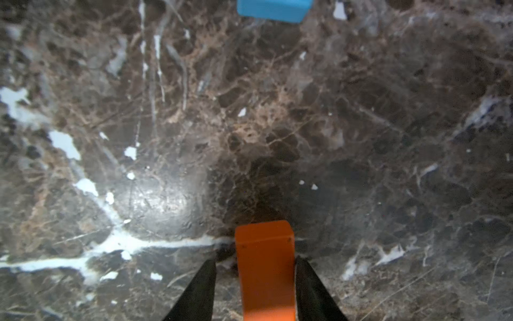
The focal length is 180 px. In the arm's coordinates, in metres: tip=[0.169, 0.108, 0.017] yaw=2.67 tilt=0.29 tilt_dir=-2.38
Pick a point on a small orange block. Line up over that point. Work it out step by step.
Small orange block: at (265, 250)
Where the gripper would land: (255, 267)
Offset right in the image ≈ 0.005 m
Offset up in the image ≈ 0.013 m
Image right, in the arm's axes = (cos(yaw), sin(yaw)) = (cos(2.67), sin(2.67)) = (-0.891, 0.454)
Image up, in the arm's axes = (-sin(yaw), cos(yaw)) = (-0.454, -0.891)
Move = offset right · image right + offset up · image up = 0.005 · (-0.891, 0.454) + 0.013 · (-0.454, -0.891) = (-0.010, -0.009) m
Goal = tip + move = (0.169, 0.108) + (-0.010, -0.009) = (0.159, 0.099) m
Distance to move = √((-0.010)² + (-0.009)²) = 0.013 m
Lined up before the move (within 0.02 m)? 0.013 < 0.02, so yes
